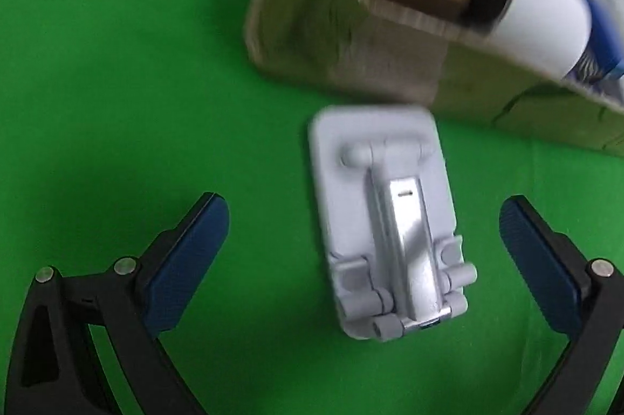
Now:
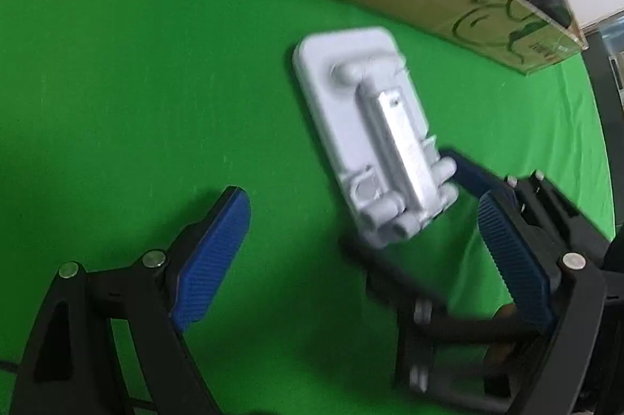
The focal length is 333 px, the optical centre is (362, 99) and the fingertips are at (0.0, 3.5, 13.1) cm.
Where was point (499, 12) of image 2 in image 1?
out of view
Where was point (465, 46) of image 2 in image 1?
[608, 153]
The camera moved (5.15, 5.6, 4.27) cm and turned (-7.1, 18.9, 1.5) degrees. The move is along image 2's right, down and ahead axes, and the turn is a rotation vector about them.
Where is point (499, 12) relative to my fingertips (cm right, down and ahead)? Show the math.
Same point in image 1: out of view, so can't triangulate
Estimated depth ~ 21.3 cm
Right of the camera ~ 9.6 cm
Down from the camera ~ -6.1 cm
From the fingertips = (right, down, depth) - fingertips = (9.6, -6.1, 21.3) - (0.0, 3.5, 13.1) = (9.6, -9.6, 8.2) cm
Between the fingers? no
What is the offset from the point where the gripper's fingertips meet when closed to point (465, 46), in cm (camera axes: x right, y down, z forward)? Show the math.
Same point in image 1: (608, 153)
Lens distortion: too large to triangulate
Estimated depth ~ 27.7 cm
Right of the camera ~ 9.0 cm
Down from the camera ~ -4.6 cm
From the fingertips = (right, down, depth) - fingertips = (9.0, -4.6, 27.7) - (0.0, 3.5, 13.1) = (9.0, -8.1, 14.6) cm
Between the fingers? no
